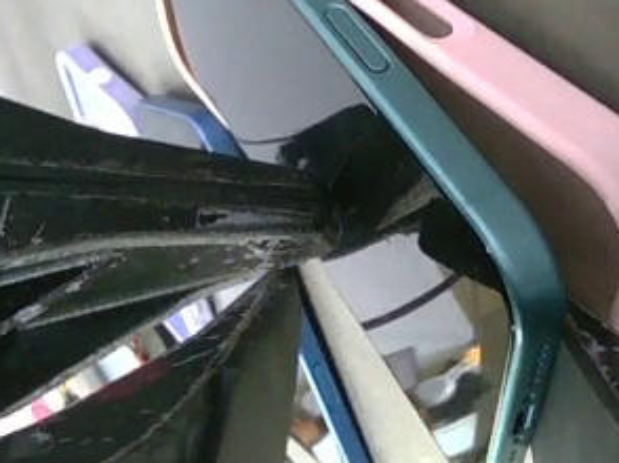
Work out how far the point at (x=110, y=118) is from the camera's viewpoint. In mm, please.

roughly 342 millimeters

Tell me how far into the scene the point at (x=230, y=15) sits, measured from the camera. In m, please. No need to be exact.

roughly 0.17 meters

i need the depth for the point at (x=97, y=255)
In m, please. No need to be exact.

roughly 0.14 meters

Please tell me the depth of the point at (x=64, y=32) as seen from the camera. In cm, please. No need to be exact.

roughly 38 centimeters

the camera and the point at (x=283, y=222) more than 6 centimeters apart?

yes

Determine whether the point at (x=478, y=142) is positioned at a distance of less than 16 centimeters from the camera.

yes

